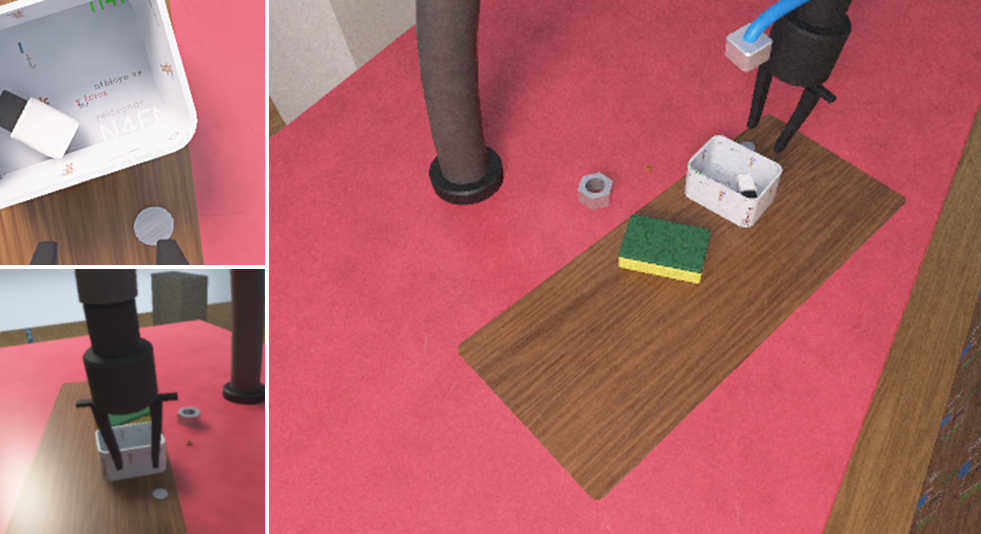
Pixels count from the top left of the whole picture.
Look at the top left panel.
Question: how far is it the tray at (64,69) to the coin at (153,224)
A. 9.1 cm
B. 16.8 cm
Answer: A

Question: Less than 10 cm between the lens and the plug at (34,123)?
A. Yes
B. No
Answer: B

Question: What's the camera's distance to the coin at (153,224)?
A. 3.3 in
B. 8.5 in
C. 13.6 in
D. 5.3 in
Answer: B

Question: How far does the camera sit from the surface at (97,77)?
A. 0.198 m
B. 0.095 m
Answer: A

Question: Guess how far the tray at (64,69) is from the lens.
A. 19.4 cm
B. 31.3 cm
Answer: A

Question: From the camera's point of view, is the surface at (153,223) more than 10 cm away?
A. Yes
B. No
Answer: A

